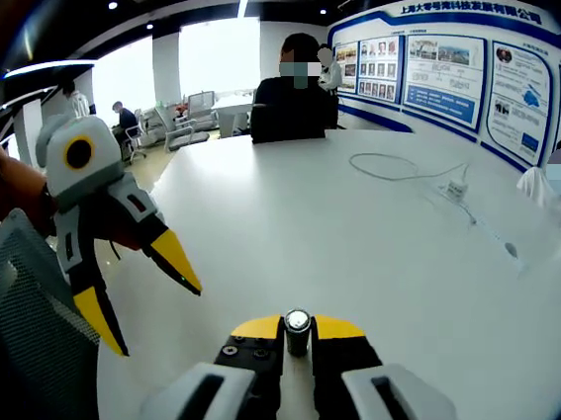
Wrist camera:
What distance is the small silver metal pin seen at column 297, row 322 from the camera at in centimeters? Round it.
11 centimeters
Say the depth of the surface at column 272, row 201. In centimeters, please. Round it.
32 centimeters
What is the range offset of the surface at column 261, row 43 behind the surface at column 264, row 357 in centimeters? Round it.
326 centimeters
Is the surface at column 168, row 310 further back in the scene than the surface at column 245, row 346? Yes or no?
yes
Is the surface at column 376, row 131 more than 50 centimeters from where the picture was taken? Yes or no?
yes
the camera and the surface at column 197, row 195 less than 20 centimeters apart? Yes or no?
no
